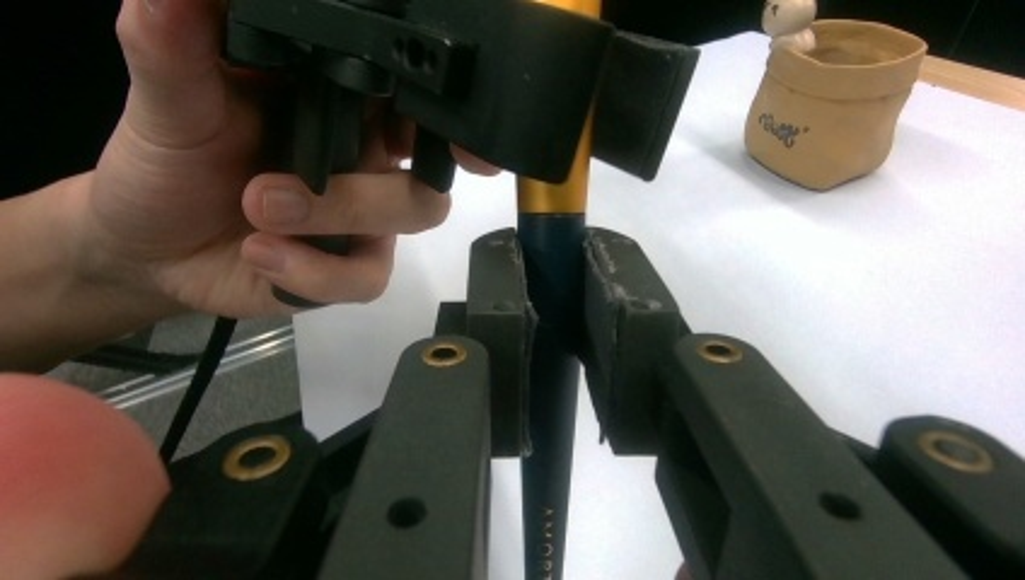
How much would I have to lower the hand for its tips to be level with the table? The tips are 11.2 cm up.
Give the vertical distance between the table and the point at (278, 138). It's 12.7 cm up.
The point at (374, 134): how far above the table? It's 12.3 cm up.
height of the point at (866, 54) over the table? Its height is 6.4 cm.
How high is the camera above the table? It's 19.2 cm up.
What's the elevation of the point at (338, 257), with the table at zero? Its height is 9.6 cm.
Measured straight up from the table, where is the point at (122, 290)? It's 8.3 cm up.
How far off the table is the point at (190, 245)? Its height is 9.9 cm.
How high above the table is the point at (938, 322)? Its height is 0.0 cm.
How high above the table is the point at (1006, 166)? It's 0.0 cm up.
